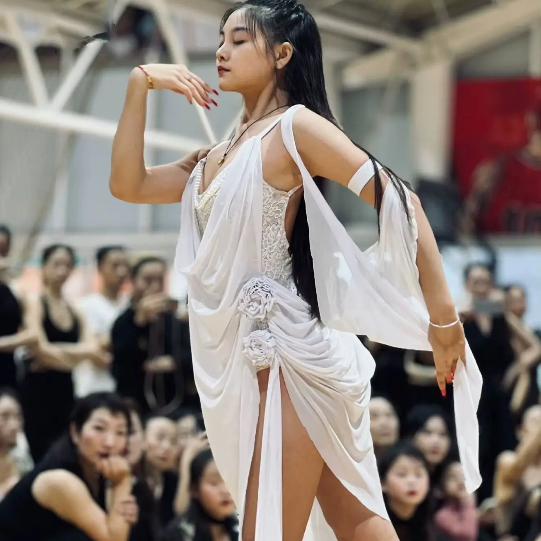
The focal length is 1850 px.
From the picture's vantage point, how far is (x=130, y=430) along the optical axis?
6.36m

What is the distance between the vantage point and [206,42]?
14.4m

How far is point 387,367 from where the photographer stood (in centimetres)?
855

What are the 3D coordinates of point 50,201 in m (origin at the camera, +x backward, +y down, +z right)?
(-11.89, -0.45, -1.41)

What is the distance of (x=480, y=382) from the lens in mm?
3691

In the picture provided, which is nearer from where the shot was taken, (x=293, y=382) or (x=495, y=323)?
(x=293, y=382)

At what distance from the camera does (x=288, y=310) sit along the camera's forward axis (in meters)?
3.61

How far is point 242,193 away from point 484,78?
469 inches

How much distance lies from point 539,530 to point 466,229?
8.17m

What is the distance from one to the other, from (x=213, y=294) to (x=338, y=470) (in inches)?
16.7

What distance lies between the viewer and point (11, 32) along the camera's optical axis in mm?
10544

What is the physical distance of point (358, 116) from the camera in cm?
1587

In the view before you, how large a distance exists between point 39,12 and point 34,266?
2.25 m

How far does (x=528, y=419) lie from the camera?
315 inches

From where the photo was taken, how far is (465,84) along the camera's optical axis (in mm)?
15275

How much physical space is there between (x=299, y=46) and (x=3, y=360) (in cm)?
420

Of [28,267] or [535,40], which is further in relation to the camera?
[535,40]

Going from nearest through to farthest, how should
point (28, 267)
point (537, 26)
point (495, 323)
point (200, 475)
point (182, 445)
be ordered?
point (200, 475) → point (182, 445) → point (495, 323) → point (28, 267) → point (537, 26)

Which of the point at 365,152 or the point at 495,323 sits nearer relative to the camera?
the point at 365,152

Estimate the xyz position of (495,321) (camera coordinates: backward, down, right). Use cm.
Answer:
(-891, 25, 109)

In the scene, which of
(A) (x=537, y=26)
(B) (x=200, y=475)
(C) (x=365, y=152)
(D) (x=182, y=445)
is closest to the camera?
(C) (x=365, y=152)

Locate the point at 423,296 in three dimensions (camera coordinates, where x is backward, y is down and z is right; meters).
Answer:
(-3.57, 0.05, 0.30)

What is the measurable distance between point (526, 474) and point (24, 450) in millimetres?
2198
